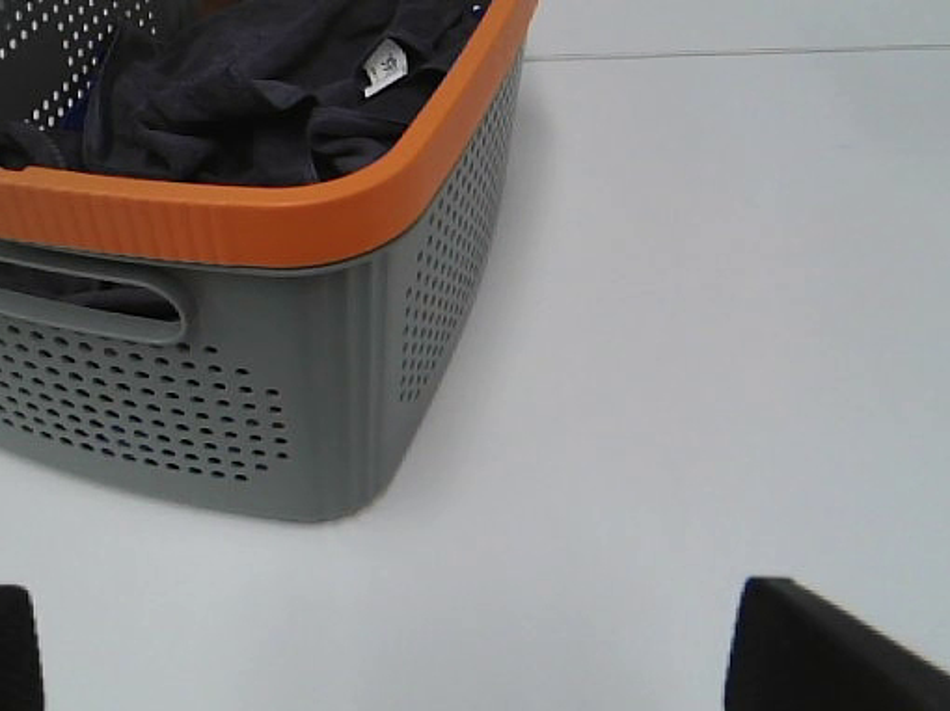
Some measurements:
Q1. How far is the dark navy towel at (259, 84) from the tool's pointing line, up or down, in the wrist camera image, in cm?
A1. 5.8 cm up.

Q2. what sideways move puts the gripper in line with the dark navy towel at (259, 84), in cm?
A2. 5.9 cm left.

Q3. How far in the gripper's pointing direction does the dark navy towel at (259, 84) lie beyond the fingertips, in cm?
A3. Around 41.4 cm.

